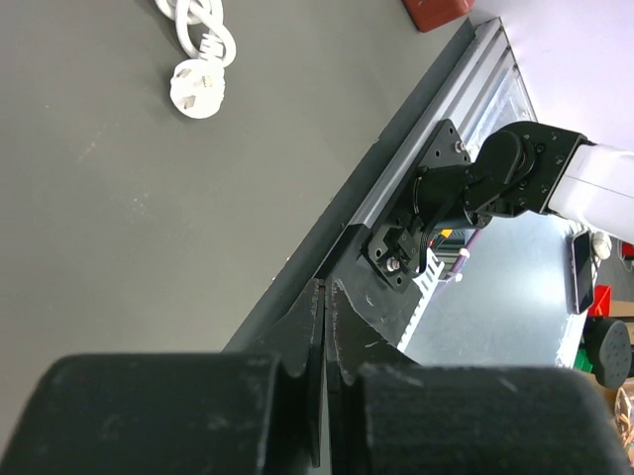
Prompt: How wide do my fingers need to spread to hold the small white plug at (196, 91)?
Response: Approx. 3.1 centimeters.

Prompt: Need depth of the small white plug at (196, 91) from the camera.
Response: Approx. 23.2 centimeters.

